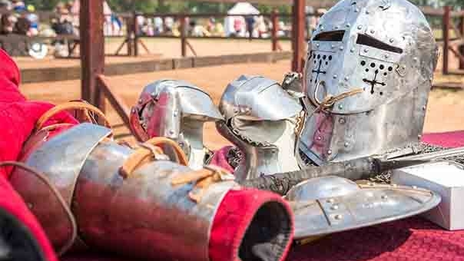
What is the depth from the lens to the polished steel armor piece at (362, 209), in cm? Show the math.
Edges: (294, 226), (440, 197)
Actual size across the line of sight ~ 33.1 cm
Apparent size = sqrt((440 - 294)**2 + (226 - 197)**2) = 149 px
Focal length ~ 600 px
Distance from the camera = focal length * actual size / apparent size = 600 * 33.1 / 149 = 133.3 cm
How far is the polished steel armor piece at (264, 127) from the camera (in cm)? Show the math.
Edges: (246, 75), (246, 179)
Actual size across the line of sight ~ 32.1 cm
Apparent size = 179 - 75 = 104 px
Distance from the camera = focal length * actual size / apparent size = 600 * 32.1 / 104 = 185.2 cm
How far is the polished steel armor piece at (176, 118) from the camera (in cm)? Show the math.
Edges: (130, 112), (211, 153)
Actual size across the line of sight ~ 26.9 cm
Apparent size = sqrt((211 - 130)**2 + (153 - 112)**2) = 91 px
Distance from the camera = focal length * actual size / apparent size = 600 * 26.9 / 91 = 177.4 cm
